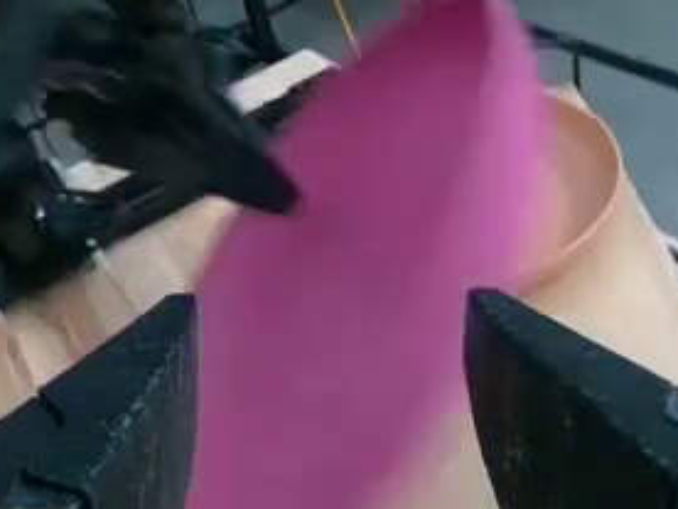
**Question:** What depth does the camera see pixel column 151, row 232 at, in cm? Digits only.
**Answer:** 76.2

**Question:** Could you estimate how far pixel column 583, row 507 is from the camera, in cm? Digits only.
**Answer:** 7.8

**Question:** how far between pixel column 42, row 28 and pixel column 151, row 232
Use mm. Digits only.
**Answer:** 542

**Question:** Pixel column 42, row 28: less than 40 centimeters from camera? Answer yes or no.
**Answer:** Yes

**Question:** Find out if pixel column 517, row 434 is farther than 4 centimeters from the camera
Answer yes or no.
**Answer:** Yes

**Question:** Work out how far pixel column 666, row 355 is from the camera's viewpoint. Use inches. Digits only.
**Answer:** 13.8

